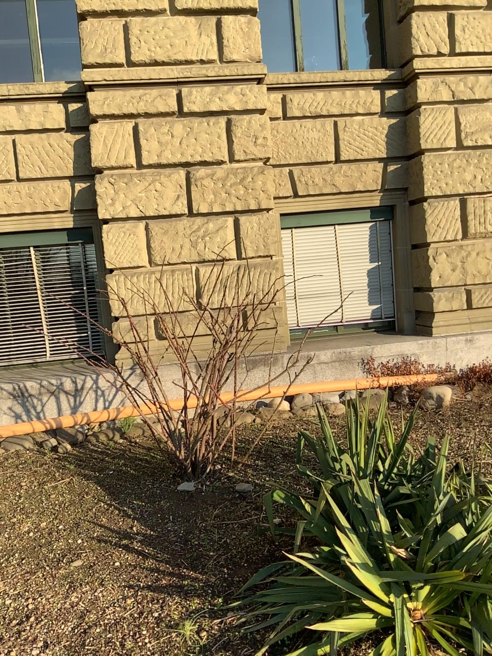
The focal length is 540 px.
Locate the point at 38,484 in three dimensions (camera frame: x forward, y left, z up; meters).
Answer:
(3.92, 1.49, -1.18)

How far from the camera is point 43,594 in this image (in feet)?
8.36

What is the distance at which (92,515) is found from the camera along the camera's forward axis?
3.34m

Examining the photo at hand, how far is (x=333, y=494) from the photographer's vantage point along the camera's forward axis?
98.3 inches

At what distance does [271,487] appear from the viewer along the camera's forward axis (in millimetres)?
3521

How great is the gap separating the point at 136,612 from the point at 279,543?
817mm

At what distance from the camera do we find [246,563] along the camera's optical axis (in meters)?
2.70

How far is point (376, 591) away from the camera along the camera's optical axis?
6.68ft

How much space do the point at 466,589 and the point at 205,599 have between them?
1138mm

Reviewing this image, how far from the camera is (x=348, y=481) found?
2410 mm

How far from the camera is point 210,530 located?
3.04 m

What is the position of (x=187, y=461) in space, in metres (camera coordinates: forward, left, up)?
(3.89, 0.41, -1.01)

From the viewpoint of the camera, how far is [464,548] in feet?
6.23

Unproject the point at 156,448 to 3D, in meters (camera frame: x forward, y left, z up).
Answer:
(4.50, 0.73, -1.06)
